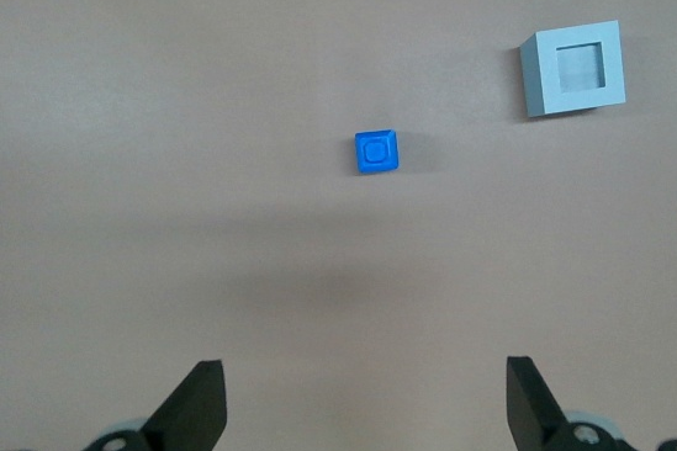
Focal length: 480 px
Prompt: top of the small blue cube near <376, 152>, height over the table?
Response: 7.3 centimetres

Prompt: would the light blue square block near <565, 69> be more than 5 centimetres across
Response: yep

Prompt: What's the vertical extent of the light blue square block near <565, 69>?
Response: 8.1 centimetres

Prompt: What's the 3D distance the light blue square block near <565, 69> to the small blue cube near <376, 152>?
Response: 23.1 centimetres

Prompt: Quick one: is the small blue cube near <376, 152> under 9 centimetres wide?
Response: yep

